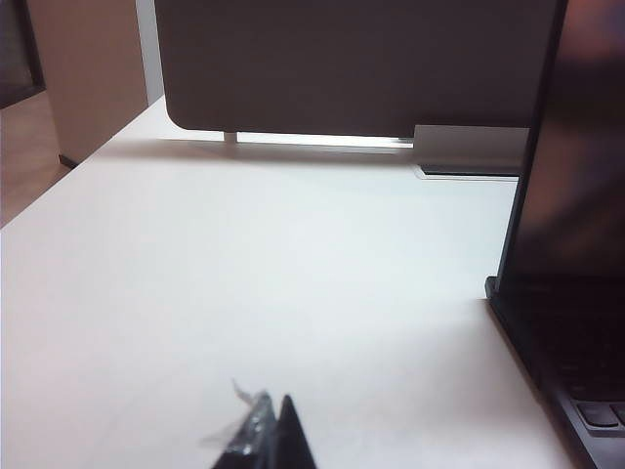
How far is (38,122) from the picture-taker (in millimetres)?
3073

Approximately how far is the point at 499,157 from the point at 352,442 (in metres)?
0.633

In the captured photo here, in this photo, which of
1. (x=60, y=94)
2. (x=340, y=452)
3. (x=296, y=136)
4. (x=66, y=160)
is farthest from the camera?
(x=66, y=160)

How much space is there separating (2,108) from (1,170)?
1369 mm

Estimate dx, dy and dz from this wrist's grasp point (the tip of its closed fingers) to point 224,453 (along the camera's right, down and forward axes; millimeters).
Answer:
(-47, 88, 163)

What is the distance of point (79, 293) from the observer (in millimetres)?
388

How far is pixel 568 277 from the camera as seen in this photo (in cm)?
37.3

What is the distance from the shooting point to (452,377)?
0.321 m

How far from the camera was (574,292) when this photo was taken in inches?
14.87

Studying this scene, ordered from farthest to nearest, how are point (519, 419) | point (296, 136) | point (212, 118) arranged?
point (296, 136) → point (212, 118) → point (519, 419)

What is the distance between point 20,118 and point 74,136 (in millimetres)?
1410

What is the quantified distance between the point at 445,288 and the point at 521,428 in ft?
0.503

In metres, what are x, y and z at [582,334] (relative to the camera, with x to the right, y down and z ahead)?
(0.198, 0.075, 0.337)

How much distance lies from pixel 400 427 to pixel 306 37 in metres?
0.596

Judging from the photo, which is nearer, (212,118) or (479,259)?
(479,259)

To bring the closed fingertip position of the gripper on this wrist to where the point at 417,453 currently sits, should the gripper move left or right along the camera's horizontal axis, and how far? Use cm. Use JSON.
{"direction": "right", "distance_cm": 6.7}

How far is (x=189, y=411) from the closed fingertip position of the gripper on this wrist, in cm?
21.8

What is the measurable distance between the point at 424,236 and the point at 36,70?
13.244 feet

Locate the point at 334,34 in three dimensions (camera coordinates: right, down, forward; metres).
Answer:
(0.021, -0.311, 0.690)

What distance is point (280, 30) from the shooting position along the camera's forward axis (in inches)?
26.89

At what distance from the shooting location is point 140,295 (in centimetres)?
38.9

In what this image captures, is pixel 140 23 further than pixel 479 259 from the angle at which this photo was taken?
Yes

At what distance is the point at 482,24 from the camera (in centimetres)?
69.4

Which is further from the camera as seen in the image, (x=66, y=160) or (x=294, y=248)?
(x=66, y=160)

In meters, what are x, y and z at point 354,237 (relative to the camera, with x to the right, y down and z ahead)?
(0.038, 0.002, 0.501)

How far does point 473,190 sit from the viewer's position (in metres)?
0.641

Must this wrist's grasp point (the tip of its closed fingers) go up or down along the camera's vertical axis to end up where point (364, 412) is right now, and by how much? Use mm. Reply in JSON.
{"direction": "down", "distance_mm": 78}
